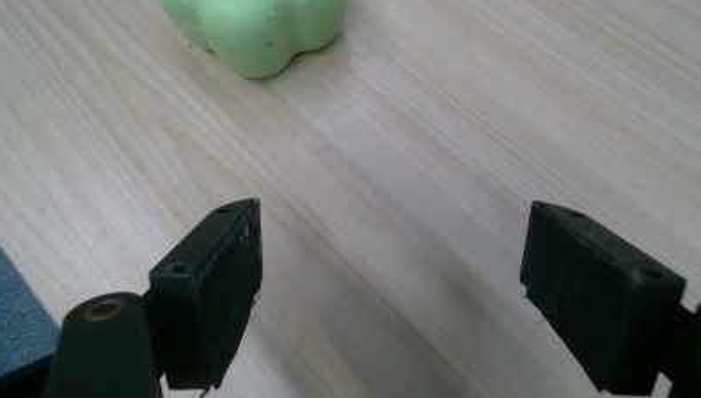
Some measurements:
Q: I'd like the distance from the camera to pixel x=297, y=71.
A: 5.9in
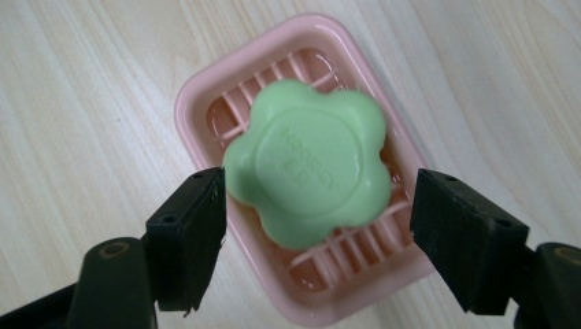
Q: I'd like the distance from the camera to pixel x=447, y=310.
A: 6.1in
